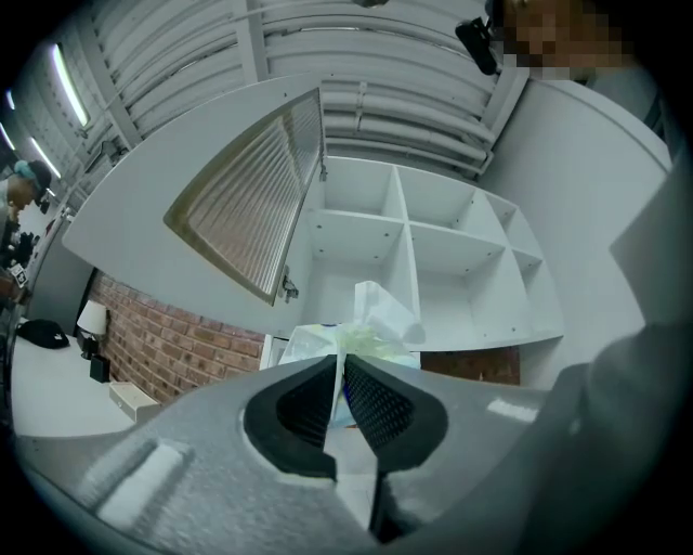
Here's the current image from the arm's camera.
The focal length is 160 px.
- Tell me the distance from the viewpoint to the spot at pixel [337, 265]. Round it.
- 62 centimetres
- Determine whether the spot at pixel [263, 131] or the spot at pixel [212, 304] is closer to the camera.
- the spot at pixel [212, 304]
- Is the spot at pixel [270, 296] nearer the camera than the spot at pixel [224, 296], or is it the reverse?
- the spot at pixel [224, 296]
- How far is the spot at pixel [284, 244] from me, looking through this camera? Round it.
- 30 centimetres
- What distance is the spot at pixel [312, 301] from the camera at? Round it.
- 56 centimetres
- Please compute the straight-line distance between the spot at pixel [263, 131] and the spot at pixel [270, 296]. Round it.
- 24 centimetres
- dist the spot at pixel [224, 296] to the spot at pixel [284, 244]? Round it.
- 17 centimetres
